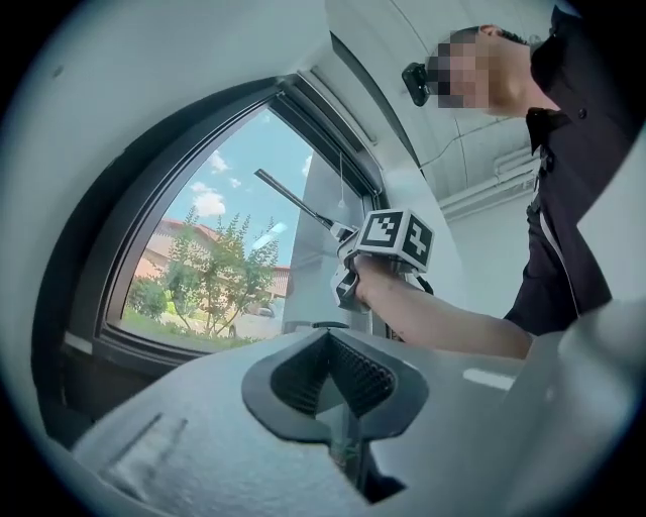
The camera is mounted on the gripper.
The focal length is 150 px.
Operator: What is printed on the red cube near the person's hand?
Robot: The cube isn't red; it is white with black square-patterned markers on it.
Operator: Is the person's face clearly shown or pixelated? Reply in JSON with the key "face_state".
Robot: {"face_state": "pixelated"}
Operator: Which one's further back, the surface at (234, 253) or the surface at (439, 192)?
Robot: the surface at (439, 192)
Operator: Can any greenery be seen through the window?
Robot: Yes, there are leafy green plants outside the window.
